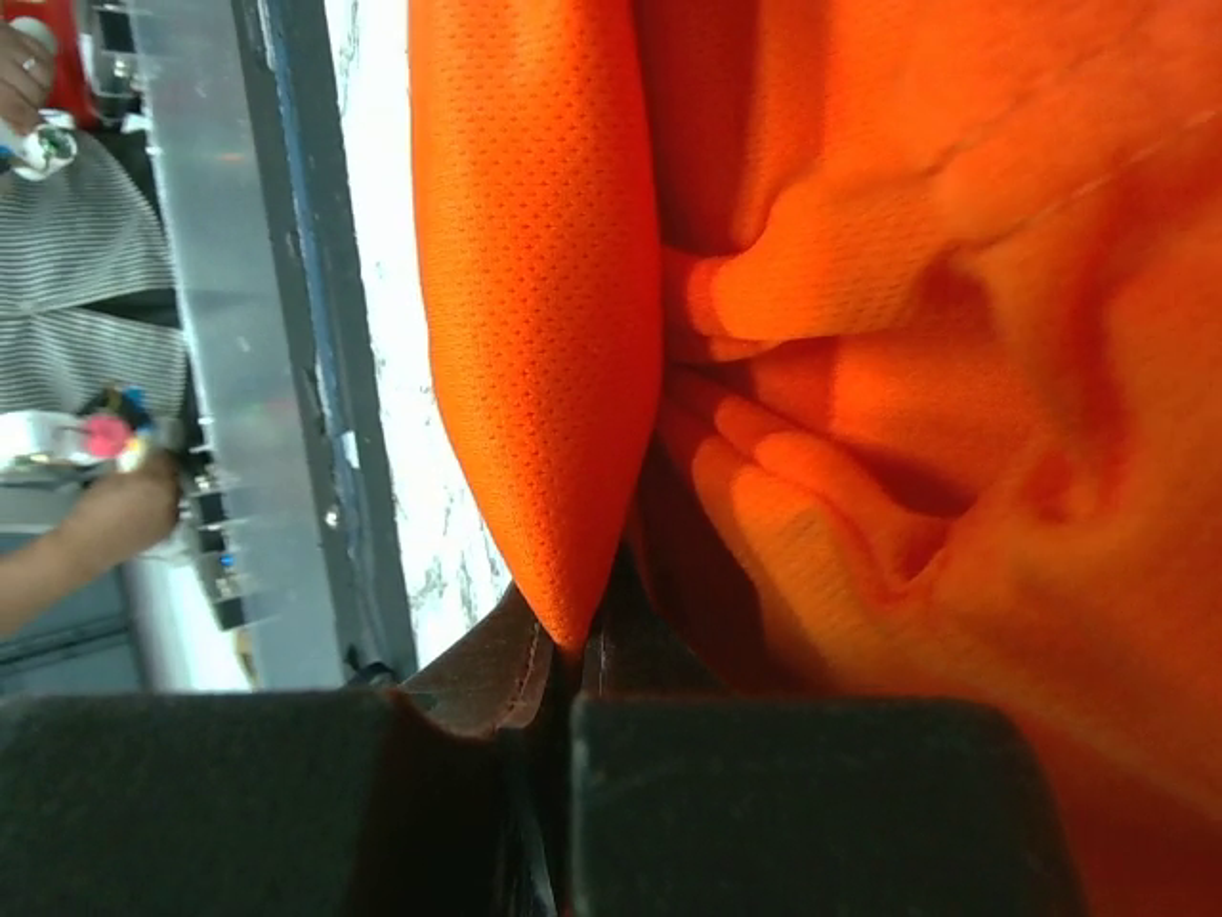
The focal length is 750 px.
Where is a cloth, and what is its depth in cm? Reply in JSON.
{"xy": [83, 239], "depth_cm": 88.3}
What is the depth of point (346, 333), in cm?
30.2
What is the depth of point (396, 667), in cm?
33.0
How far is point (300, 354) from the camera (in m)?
0.354
